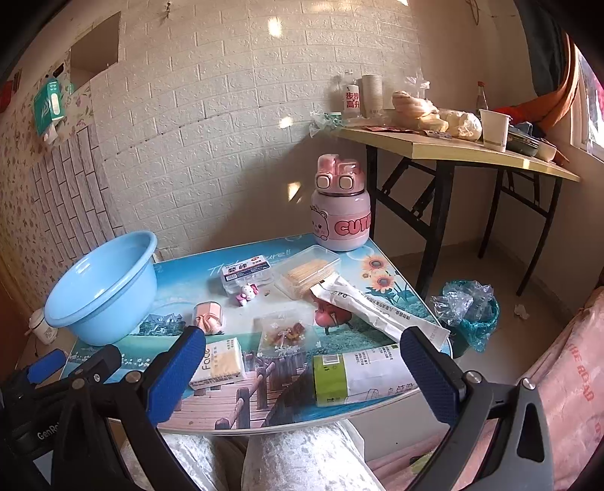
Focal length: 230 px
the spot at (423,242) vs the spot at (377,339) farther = spot at (423,242)
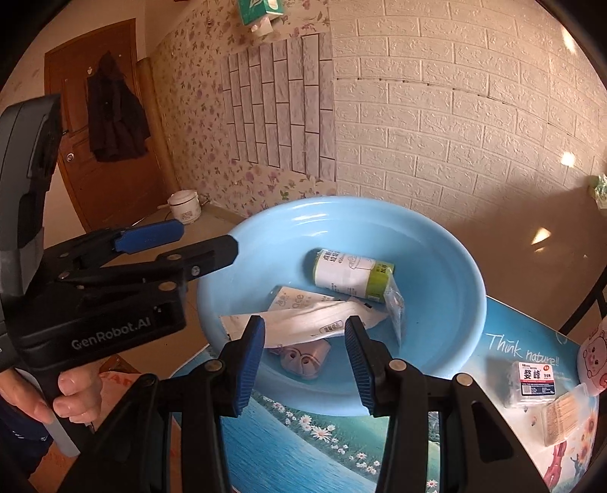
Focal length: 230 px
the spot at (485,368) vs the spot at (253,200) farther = spot at (253,200)
